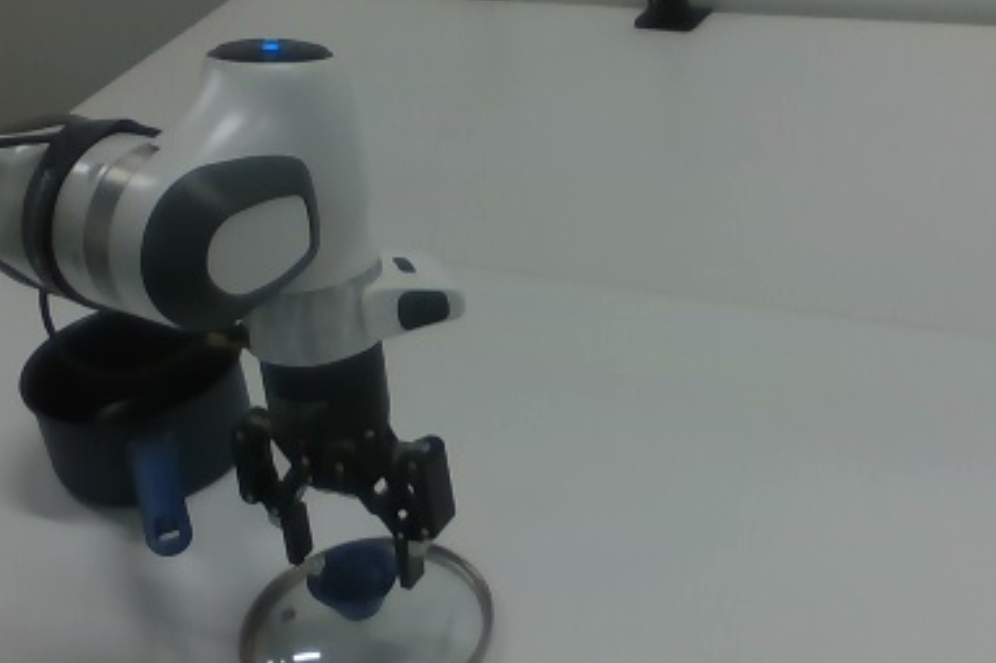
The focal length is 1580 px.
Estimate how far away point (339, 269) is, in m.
0.885
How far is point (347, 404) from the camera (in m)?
0.925
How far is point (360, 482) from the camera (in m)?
0.958
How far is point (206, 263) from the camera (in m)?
0.794
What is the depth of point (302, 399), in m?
0.921
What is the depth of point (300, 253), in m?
0.839
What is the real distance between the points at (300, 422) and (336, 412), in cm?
2.3
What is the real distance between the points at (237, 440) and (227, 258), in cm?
22.2
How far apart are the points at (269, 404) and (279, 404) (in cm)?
1.2
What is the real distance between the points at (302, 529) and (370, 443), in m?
0.114
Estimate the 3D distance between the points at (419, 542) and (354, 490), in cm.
5.4
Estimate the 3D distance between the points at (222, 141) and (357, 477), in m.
0.242
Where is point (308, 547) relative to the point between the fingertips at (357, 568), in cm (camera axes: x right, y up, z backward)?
-3.4, 1.1, -2.0
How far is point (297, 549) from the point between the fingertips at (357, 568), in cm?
4.2
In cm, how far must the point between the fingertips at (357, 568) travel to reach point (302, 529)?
4.5
